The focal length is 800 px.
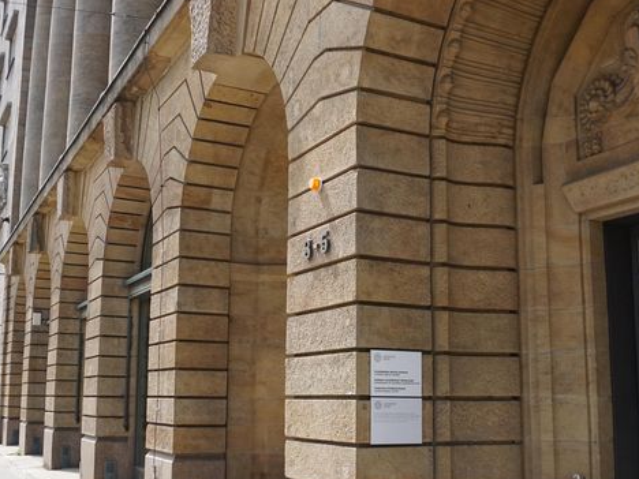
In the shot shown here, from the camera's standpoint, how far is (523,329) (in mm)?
7307

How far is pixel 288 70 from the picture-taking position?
8.18 metres

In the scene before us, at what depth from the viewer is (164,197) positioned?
11.5 m

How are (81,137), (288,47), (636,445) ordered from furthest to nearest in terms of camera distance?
(81,137)
(288,47)
(636,445)

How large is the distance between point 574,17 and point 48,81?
19020 mm

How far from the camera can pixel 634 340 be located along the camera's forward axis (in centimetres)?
707

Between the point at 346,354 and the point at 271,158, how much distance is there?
5441 millimetres

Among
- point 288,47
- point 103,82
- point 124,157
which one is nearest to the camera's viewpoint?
point 288,47

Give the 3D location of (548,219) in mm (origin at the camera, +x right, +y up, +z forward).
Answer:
(2055, 182, 7405)

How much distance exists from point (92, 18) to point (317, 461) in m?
15.0

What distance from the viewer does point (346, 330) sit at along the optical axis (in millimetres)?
6614

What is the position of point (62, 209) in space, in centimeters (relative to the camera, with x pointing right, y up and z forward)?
(-585, 69, 1788)

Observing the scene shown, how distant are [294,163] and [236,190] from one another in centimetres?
361

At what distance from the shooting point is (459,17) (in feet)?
23.7

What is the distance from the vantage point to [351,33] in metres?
7.04

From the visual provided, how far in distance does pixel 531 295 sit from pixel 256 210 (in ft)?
17.1

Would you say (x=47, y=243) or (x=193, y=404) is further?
(x=47, y=243)

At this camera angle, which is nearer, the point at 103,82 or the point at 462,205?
the point at 462,205

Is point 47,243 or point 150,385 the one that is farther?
point 47,243

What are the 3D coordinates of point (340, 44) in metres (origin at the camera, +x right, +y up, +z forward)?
(0.18, 1.72, 7.15)

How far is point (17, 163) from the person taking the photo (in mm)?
31289

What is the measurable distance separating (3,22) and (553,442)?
40169mm

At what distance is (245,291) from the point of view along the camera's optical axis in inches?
449
